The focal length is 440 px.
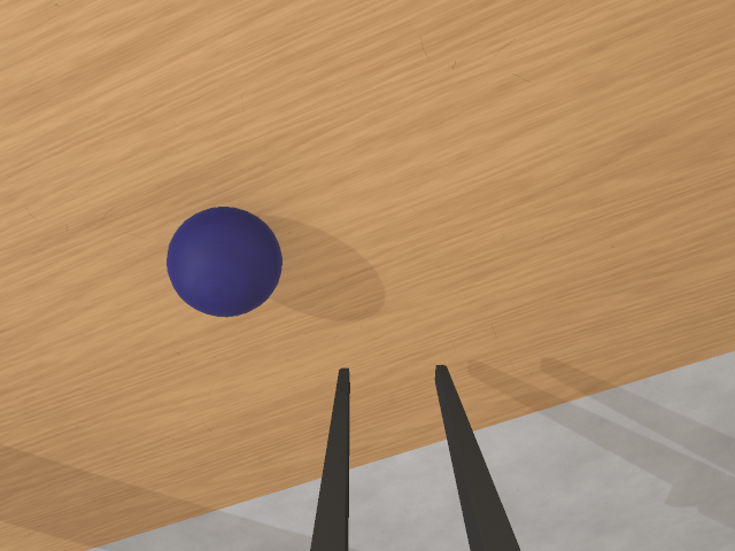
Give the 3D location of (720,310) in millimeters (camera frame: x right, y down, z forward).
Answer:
(179, 18, 224)

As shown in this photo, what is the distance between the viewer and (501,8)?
148 millimetres

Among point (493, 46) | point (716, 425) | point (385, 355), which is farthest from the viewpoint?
point (716, 425)

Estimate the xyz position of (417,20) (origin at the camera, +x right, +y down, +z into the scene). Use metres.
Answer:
(0.017, -0.085, 0.148)

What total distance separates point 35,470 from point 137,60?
0.234 metres

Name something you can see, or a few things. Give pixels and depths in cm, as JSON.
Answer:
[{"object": "ball", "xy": [224, 262], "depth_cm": 14.7}]

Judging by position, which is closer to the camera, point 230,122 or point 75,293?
point 230,122

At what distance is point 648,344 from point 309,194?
192 mm

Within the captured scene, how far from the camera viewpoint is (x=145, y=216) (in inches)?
6.95

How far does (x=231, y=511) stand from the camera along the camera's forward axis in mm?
282

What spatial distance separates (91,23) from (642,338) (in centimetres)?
27.2

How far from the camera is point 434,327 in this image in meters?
0.216

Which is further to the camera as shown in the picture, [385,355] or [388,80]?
[385,355]

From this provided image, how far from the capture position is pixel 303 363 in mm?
222

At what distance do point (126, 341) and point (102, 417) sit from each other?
0.182 feet

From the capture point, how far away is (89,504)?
268 mm

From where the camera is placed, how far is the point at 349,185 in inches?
6.93

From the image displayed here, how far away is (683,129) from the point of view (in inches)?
6.85
